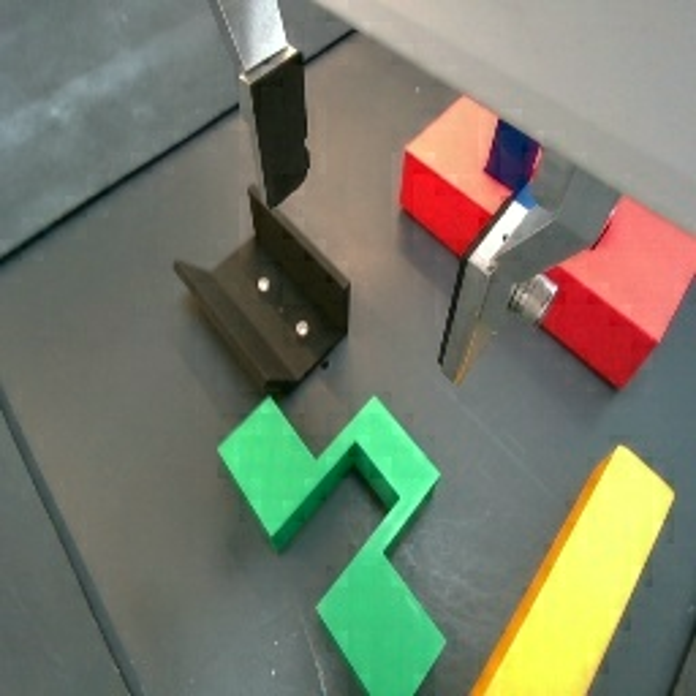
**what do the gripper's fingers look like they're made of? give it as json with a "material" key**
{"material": "metal"}

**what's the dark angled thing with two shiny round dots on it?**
it looks like a dark bracket or holder with slanted sides, fixed down by two screws.

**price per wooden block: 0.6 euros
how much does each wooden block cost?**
each wooden block costs 0.6 euros.

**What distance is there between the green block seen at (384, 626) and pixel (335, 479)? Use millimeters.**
approximately 81 mm

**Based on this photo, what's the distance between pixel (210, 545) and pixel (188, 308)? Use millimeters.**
approximately 161 mm

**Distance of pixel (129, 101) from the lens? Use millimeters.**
approximately 444 mm

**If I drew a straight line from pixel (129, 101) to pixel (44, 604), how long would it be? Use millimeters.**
approximately 367 mm

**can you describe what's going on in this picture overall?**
a gripper is reaching over a dark grey surface with a few brightly coloured blocks on it. there's a zigzag green piece, a long yellow one and a red one partly hidden behind a gripper finger, plus a dark bracket-like holder.

